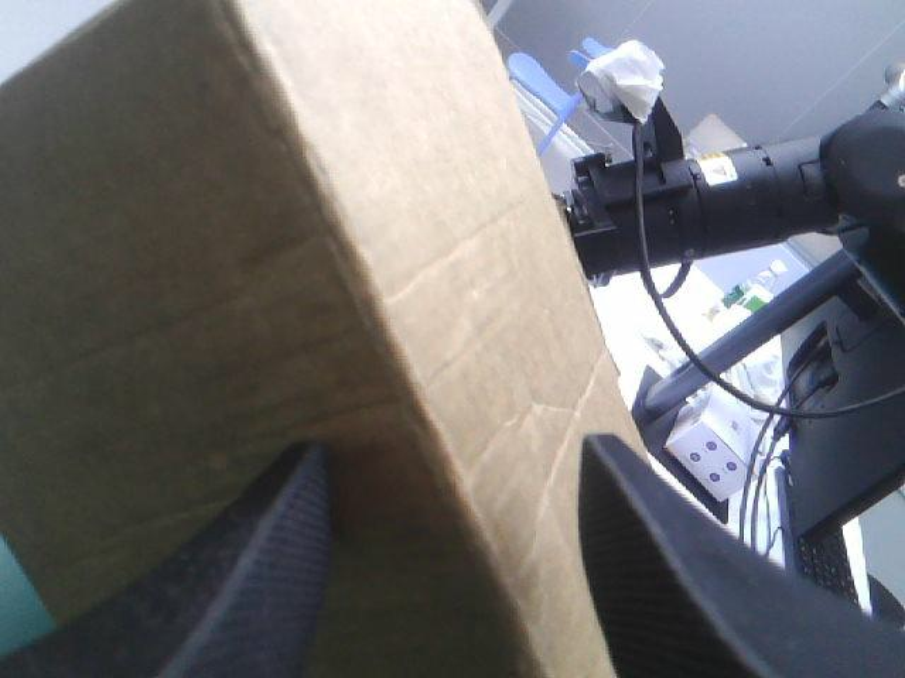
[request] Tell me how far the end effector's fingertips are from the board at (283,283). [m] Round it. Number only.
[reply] 0.05
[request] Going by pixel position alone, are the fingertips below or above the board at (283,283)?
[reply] below
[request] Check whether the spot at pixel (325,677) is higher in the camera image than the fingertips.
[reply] no
